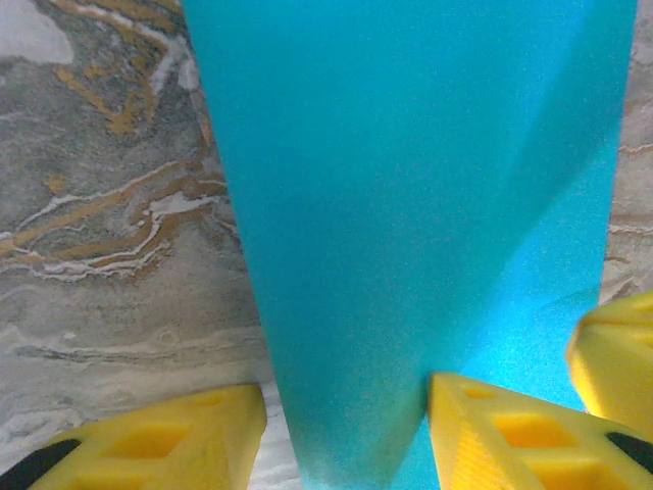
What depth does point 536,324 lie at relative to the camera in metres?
0.105

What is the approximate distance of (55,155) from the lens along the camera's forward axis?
0.063 meters

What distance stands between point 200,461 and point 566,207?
0.307ft

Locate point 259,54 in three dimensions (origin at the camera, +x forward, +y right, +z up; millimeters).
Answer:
(64, -12, 31)

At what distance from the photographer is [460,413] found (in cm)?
7.2

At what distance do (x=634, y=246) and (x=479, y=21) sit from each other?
3.04 inches

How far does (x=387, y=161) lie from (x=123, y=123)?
0.046 m

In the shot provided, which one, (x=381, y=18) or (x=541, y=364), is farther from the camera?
(x=541, y=364)

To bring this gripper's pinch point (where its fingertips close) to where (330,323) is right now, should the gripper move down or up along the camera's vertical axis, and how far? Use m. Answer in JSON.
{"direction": "up", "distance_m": 0.018}

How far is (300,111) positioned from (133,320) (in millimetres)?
50

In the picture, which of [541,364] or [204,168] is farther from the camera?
[541,364]

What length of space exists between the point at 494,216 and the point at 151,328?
0.076 meters

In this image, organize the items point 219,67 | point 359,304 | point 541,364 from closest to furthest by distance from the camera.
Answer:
point 219,67
point 359,304
point 541,364

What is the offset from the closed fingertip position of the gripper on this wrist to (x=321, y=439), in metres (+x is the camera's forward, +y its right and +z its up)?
(0.003, -0.004, -0.012)

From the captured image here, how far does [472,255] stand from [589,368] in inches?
1.30

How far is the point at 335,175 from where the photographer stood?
0.075 meters

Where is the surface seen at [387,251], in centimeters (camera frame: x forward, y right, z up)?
(8.3, 1.2, -0.1)

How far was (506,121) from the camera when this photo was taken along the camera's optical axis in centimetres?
8.1

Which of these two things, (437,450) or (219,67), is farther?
(437,450)

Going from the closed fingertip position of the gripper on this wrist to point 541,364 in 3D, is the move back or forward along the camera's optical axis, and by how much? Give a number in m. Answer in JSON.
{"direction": "forward", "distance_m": 0.018}

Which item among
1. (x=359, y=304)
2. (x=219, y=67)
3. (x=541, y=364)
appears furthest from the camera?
(x=541, y=364)

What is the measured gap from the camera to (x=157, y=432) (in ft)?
0.237

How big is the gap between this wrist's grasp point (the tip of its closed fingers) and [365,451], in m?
0.021

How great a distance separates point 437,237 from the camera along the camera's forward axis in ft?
0.282

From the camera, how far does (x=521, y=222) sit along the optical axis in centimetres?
9.2

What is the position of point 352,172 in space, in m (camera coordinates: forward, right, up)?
(0.075, 0.004, 0.014)

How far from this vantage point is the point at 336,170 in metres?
0.075
